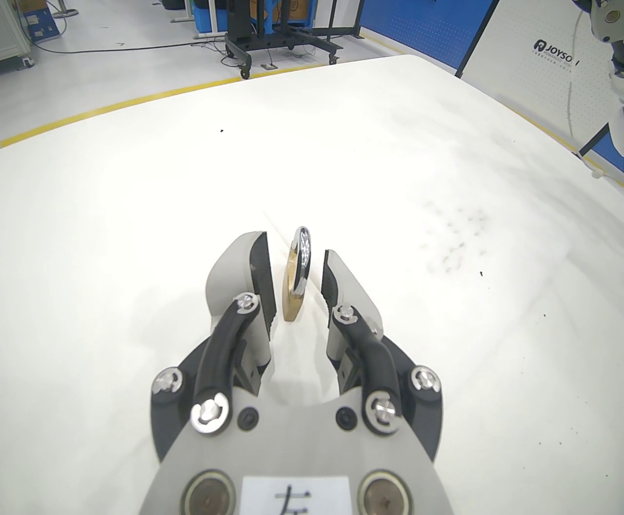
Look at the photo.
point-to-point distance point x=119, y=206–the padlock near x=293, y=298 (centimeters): 16.8
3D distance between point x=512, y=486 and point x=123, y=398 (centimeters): 24.2
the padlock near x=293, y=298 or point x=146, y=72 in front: padlock near x=293, y=298
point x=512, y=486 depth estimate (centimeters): 12.8
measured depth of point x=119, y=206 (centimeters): 18.4
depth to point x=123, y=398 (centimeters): 12.2
